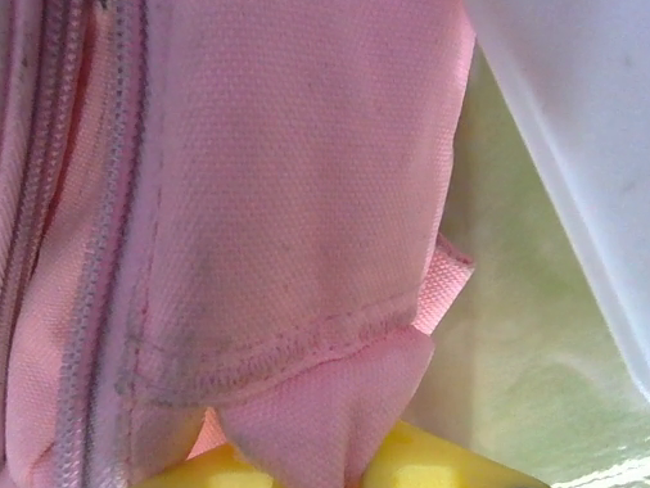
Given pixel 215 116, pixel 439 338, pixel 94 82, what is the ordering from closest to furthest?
pixel 215 116 → pixel 94 82 → pixel 439 338

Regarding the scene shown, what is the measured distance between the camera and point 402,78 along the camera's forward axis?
3.07 inches

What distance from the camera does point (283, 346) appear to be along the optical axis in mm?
75

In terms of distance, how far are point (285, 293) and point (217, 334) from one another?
0.038 feet

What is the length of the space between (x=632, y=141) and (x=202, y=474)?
7.3 centimetres

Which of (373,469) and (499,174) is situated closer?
(373,469)

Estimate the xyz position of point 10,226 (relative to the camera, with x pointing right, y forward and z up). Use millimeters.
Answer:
(-65, 102, 4)

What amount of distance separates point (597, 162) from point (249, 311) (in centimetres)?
5.3

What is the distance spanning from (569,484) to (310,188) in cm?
9.1

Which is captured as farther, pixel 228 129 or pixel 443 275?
pixel 443 275

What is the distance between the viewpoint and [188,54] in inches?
2.56

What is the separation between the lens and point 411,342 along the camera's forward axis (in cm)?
9.0

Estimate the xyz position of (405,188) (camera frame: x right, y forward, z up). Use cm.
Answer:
(1.3, 8.4, 0.9)

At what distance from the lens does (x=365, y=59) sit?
0.074 meters

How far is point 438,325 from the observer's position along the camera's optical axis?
117mm

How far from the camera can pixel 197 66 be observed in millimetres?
65

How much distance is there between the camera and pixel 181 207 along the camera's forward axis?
0.067 meters

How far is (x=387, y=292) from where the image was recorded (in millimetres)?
87

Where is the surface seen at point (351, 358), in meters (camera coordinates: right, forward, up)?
(0.004, 0.081, -0.019)

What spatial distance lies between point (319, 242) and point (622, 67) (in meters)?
0.046

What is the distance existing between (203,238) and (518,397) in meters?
0.081

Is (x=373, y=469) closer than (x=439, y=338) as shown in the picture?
Yes

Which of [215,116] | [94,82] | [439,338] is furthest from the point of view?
[439,338]
